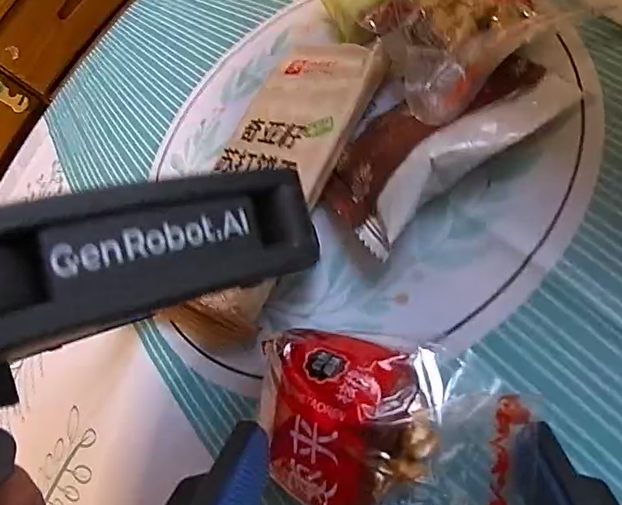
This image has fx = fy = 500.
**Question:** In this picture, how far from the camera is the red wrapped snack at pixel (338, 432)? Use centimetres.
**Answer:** About 10 centimetres.

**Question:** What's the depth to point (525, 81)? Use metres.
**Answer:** About 0.14 metres.

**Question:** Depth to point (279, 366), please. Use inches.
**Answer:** About 5 inches.

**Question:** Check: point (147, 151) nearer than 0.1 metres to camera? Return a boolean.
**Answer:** False

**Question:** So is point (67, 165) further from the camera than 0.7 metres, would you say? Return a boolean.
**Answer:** False

